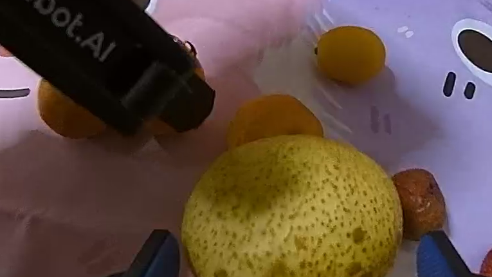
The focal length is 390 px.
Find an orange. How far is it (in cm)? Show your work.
Position in the image: (269, 115)
Opposite edges: (229, 124), (312, 113)
Apparent size = sqrt((312 - 229)^2 + (124 - 113)^2) = 84 px
Real size: about 3.5 cm
Depth = focal length * real size / apparent size = 390 * 3.5 / 84 = 16.2 cm
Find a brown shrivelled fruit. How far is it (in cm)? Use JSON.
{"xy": [423, 205], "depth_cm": 15.9}
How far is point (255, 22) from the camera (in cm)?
23.0
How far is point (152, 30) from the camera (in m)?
0.074
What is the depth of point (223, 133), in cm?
18.8
